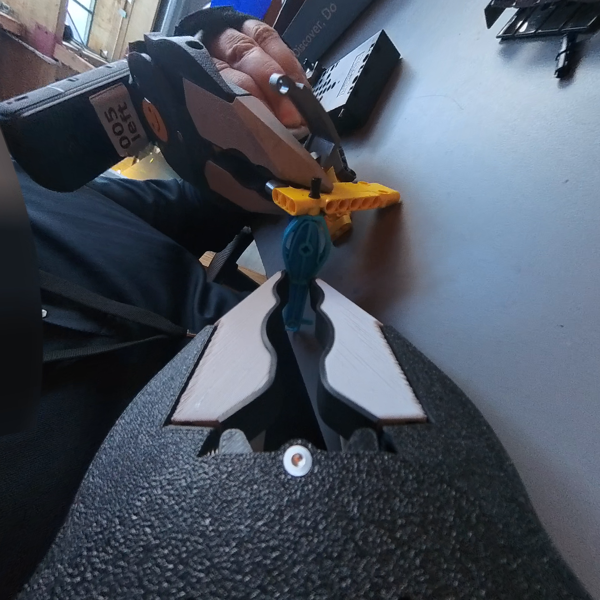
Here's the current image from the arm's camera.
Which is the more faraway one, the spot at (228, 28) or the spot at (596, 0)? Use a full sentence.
Between the spot at (596, 0) and the spot at (228, 28), the one that lies farther from the camera is the spot at (228, 28).
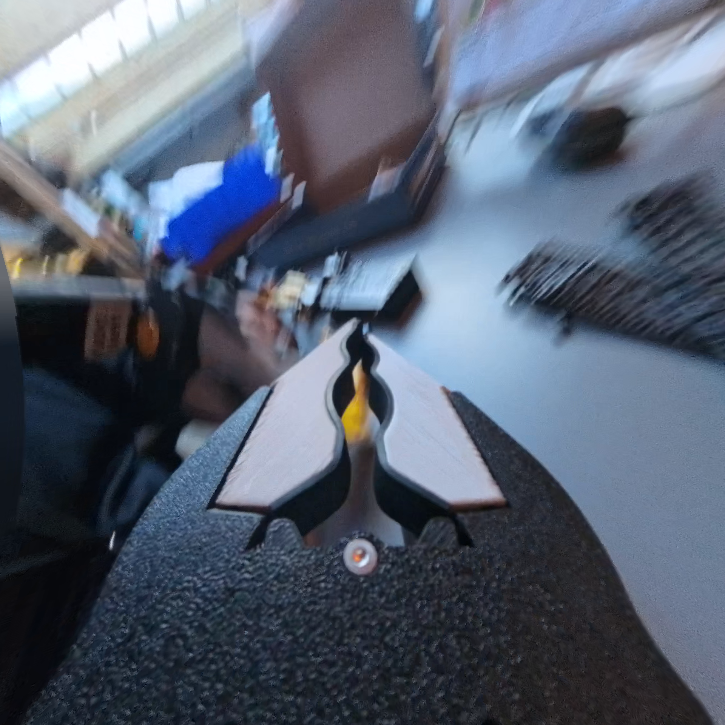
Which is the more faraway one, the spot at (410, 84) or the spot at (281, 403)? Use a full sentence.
Between the spot at (281, 403) and the spot at (410, 84), the one that lies farther from the camera is the spot at (410, 84).
